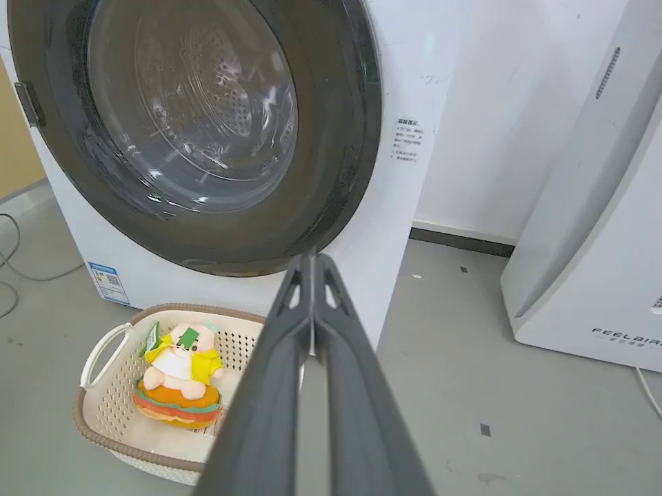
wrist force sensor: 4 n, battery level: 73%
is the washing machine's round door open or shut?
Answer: it's shut
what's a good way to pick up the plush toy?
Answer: grip it gently around its soft body and lift it straight up so it doesn't snag on the basket.
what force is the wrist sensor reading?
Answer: the wrist force sensor reads 4 n.
depth of the spot at pixel (206, 211)
Report lengths in m. Answer in JSON.
Answer: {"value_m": 0.504}
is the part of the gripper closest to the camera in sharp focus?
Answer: no, the nearest part of the gripper looks blurry compared with the scene behind it.
how far apart the spot at pixel (491, 169) and the door at (349, 171)
Report lengths in m. Answer in JSON.
Answer: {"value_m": 0.642}
